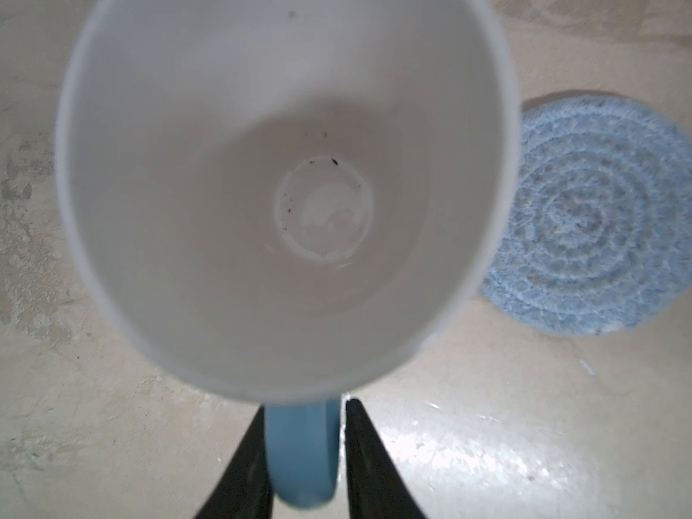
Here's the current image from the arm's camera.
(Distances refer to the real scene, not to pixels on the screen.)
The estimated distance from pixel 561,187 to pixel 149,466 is 274 millimetres.
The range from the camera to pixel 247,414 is 169 millimetres.
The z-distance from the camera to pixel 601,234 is 149 millimetres.
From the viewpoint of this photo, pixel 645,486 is 162 millimetres away.
